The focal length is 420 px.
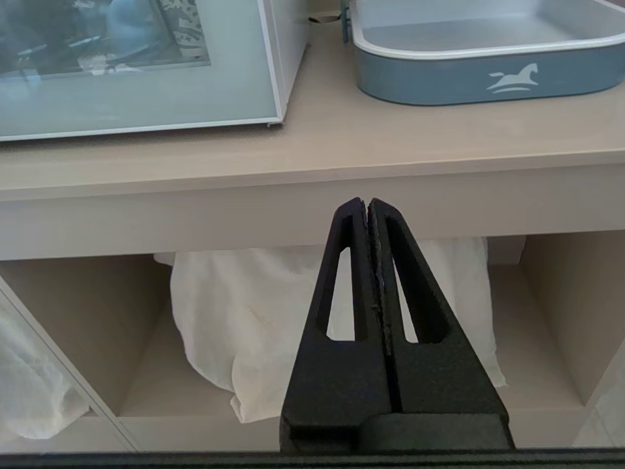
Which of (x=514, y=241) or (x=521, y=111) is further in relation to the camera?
(x=514, y=241)

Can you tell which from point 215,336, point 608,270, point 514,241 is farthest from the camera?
point 514,241

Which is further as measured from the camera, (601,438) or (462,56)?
(601,438)

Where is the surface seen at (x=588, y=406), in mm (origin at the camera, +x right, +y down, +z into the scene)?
(460, 286, 679)

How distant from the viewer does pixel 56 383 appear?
779 mm

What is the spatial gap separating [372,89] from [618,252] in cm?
41.1

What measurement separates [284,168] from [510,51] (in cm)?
27.1

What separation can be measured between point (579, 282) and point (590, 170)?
0.36 metres

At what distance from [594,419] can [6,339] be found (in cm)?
130.1

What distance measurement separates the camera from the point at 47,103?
18.36 inches

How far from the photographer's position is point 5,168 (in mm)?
474

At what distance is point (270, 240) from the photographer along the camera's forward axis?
0.47 m

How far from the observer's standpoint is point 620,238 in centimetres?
56.4

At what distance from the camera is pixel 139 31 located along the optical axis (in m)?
0.41

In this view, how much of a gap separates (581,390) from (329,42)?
28.61 inches

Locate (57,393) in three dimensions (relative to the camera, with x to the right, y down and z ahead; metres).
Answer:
(-0.457, 0.286, 0.778)

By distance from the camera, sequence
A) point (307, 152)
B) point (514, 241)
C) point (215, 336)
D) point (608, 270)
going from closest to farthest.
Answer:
point (307, 152) < point (608, 270) < point (215, 336) < point (514, 241)

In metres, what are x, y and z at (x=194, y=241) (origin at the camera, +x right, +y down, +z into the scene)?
(-0.131, 0.008, 0.481)

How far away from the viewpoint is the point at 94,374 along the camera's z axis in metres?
0.71

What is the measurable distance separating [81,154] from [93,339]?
14.64 inches

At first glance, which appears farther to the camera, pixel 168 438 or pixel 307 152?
pixel 168 438

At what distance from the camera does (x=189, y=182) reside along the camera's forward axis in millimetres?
422

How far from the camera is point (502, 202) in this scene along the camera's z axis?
1.380 ft
